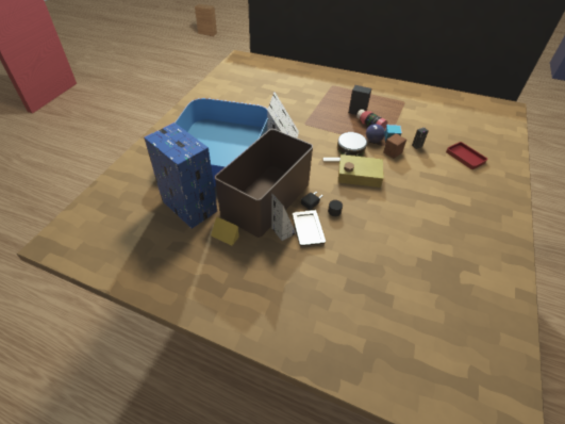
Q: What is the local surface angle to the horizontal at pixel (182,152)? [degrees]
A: around 0°
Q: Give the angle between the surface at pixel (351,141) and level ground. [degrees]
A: around 0°
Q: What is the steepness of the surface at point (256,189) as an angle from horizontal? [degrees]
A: around 1°
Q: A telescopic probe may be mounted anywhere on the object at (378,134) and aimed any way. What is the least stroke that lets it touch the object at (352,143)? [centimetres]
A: around 1.6 cm
